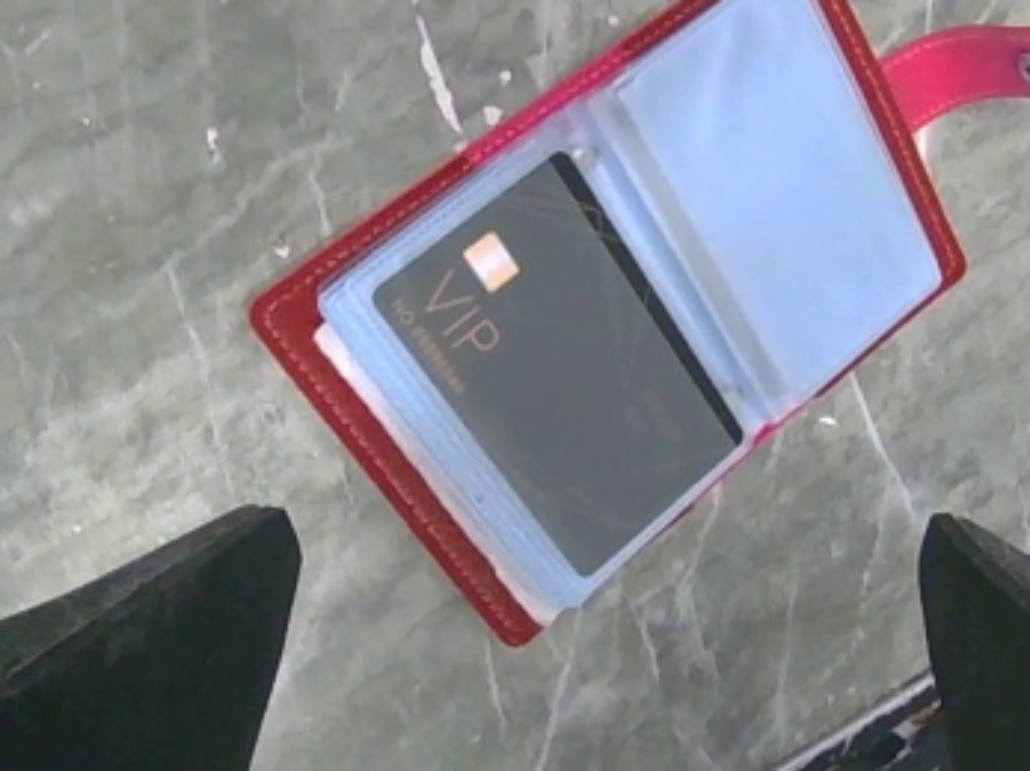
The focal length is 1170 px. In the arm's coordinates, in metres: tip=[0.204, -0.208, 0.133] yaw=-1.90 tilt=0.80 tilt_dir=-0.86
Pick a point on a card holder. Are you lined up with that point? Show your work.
Card holder: at (577, 321)
Spot straight below the gripper: (419, 389)
Error right in the image ≈ 0.037 m
Error up in the image ≈ 0.013 m
Image right, in the arm's axes = (cos(yaw), sin(yaw)) = (cos(-1.90), sin(-1.90)) = (-0.323, -0.946)
Image up, in the arm's axes = (-sin(yaw), cos(yaw)) = (0.946, -0.323)
Move = error right × image right + error up × image up = 0.037 × (-0.323, -0.946) + 0.013 × (0.946, -0.323) = (0.000, -0.039) m
Goal = tip + move = (0.204, -0.208) + (0.000, -0.039) = (0.204, -0.247) m
Distance to move = √(0.000² + (-0.039)²) = 0.039 m
Lined up (within 0.02 m)? 0.039 ≥ 0.02, so no
